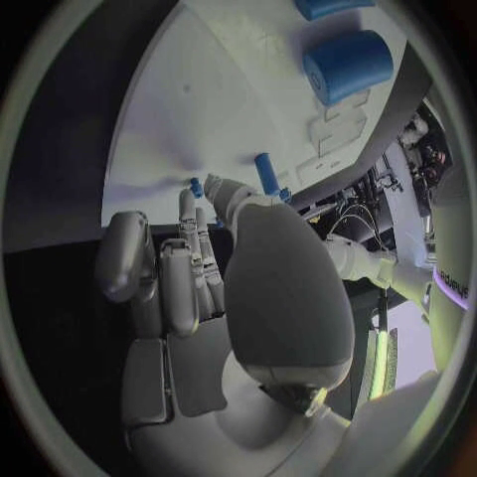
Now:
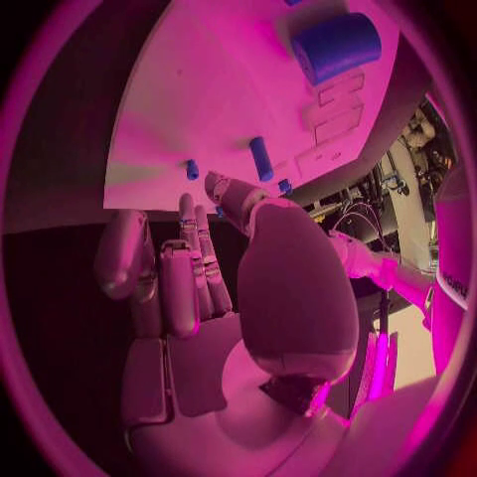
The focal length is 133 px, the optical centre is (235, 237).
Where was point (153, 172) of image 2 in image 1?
[154, 188]
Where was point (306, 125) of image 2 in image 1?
[310, 138]
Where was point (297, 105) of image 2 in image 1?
[303, 120]
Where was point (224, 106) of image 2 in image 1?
[231, 122]
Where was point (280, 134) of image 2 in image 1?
[284, 147]
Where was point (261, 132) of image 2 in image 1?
[266, 147]
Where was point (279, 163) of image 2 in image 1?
[281, 174]
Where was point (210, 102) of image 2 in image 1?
[217, 118]
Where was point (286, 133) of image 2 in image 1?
[290, 146]
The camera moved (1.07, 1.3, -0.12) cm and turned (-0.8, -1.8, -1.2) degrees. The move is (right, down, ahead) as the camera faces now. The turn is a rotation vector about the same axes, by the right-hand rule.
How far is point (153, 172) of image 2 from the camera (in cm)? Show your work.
In image 1: (154, 188)
Lens distortion: too large to triangulate
Depth ≈ 12.7 cm
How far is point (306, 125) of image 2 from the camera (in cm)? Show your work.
In image 1: (310, 138)
Lens distortion: too large to triangulate
Depth ≈ 13.2 cm
